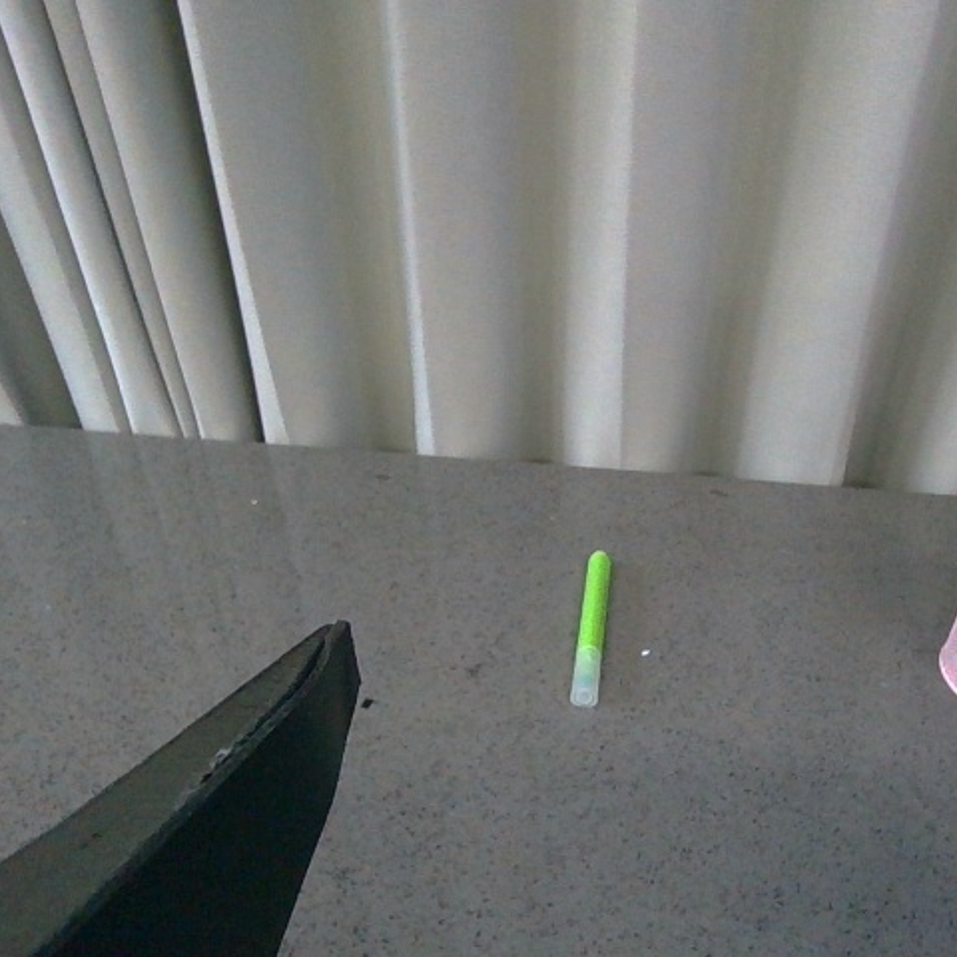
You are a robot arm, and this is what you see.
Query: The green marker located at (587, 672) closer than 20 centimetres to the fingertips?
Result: no
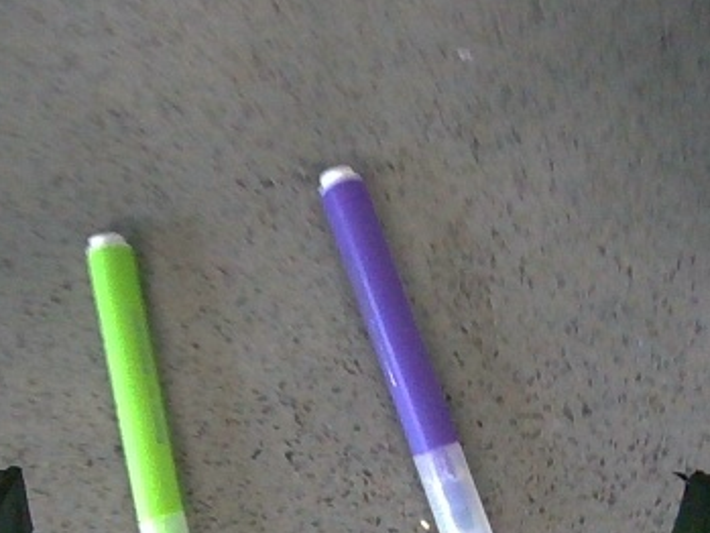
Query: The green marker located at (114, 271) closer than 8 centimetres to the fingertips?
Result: no
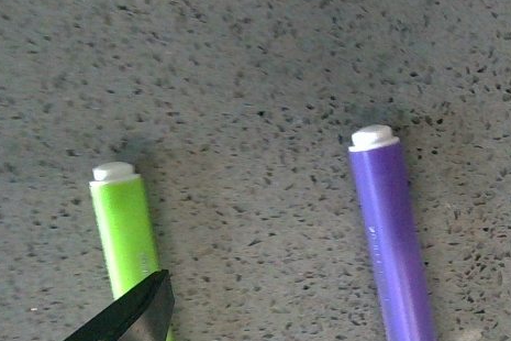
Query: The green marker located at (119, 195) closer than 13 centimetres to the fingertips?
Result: yes
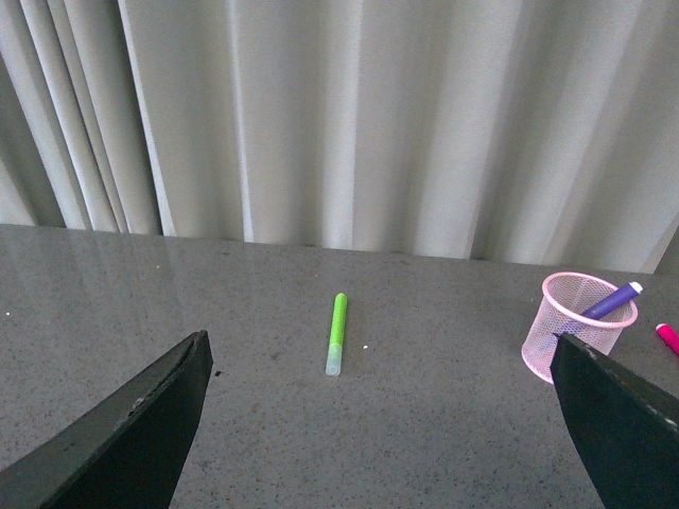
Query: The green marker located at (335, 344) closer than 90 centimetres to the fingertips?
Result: yes
